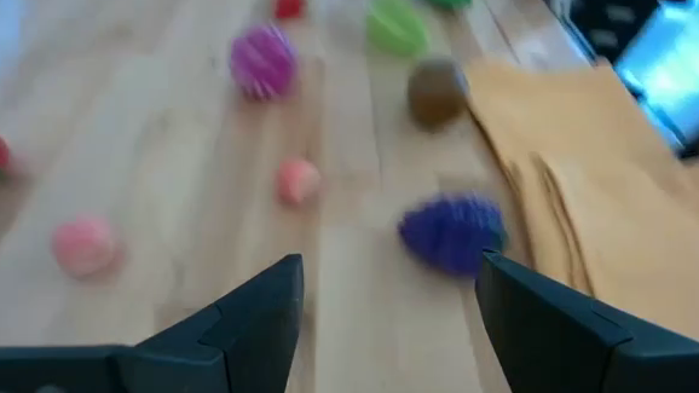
The z-distance from the camera to pixel [535, 9] is 21.6 inches.
The z-distance from the camera to pixel [339, 180] is 11.1 inches.
The z-distance from the camera to pixel [44, 140] is 10.5 inches.
The z-distance from the camera to pixel [486, 375] is 8.2 inches.
The z-distance from the camera to pixel [227, 145] is 11.4 inches.
